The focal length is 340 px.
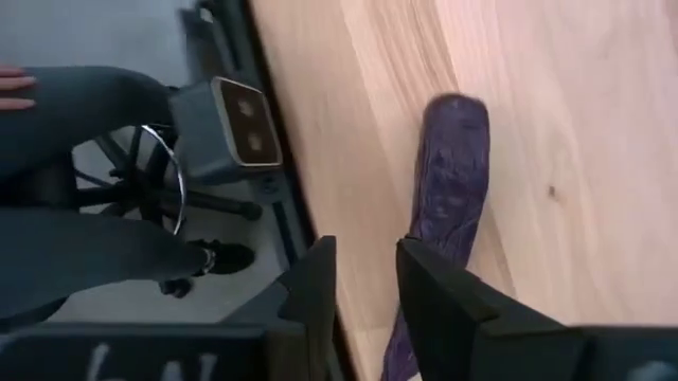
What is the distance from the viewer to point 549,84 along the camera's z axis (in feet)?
0.542

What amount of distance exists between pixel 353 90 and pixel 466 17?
0.221 ft

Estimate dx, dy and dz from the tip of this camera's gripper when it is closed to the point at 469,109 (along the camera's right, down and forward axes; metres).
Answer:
(0.046, -0.054, 0.039)

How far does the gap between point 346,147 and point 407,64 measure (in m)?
0.054

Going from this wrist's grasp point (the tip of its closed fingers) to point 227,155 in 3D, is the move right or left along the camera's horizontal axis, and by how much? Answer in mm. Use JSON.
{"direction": "left", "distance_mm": 58}

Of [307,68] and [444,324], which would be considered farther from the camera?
[307,68]

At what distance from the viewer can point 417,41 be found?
0.586 feet

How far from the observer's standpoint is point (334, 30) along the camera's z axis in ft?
0.620

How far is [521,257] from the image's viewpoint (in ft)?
0.567

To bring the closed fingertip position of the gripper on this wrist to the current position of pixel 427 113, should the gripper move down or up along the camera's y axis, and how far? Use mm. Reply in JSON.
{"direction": "up", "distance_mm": 55}

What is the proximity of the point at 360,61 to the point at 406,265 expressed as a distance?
0.130 meters

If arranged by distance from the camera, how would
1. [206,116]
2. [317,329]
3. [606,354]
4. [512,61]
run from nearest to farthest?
[606,354] → [317,329] → [206,116] → [512,61]

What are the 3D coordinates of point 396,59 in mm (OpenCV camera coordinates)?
(30, -70, 182)

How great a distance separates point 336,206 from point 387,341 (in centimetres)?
8.0

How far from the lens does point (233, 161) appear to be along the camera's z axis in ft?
0.477

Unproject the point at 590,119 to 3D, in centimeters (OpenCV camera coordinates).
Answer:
(12.0, -3.4, 16.2)

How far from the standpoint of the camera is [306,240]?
0.645 ft

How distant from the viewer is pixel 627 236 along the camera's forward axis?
16.2 centimetres

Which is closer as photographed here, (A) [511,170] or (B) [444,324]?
(B) [444,324]

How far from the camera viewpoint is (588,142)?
0.536ft

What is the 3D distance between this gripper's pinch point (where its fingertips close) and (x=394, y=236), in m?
0.081

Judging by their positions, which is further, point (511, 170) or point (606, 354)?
point (511, 170)

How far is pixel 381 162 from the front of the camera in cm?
18.7

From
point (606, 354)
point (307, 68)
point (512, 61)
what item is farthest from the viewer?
point (307, 68)

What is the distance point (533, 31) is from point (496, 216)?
3.64 inches

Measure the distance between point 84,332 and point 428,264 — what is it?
6.8 cm

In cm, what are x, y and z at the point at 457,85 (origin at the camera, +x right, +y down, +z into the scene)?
(6.0, -5.4, 17.6)
